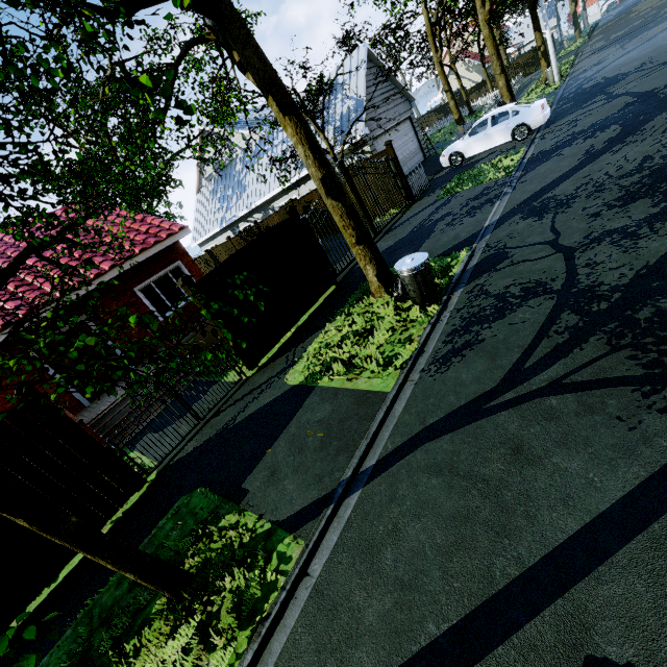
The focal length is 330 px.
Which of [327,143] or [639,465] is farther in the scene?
[327,143]

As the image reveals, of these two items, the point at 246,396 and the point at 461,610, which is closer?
the point at 461,610

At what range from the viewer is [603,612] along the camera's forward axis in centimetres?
216

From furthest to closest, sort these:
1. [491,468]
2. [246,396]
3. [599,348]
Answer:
1. [246,396]
2. [599,348]
3. [491,468]

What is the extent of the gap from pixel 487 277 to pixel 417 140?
661 inches

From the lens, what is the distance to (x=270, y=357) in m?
8.27

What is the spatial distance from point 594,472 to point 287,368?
18.1ft

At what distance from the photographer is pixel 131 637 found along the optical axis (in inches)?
147

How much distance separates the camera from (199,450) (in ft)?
20.6

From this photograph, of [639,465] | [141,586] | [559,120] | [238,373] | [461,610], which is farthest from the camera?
[559,120]

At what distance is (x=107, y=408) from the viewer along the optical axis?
885 centimetres

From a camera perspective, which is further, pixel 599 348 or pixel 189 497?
pixel 189 497

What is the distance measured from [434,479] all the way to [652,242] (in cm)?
472

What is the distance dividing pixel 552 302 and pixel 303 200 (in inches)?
583

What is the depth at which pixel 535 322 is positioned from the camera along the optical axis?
469cm

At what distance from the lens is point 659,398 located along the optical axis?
3.04m

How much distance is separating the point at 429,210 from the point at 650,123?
5892 millimetres

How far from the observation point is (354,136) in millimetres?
15758

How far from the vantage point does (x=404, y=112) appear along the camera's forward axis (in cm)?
1852

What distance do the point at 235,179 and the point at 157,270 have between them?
14.5 meters

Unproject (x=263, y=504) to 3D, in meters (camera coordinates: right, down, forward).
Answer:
(-0.93, 2.27, 4.41)

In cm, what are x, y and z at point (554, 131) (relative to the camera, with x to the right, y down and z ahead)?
(839, -764, 1263)

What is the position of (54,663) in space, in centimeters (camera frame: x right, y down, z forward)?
(-330, 391, 395)
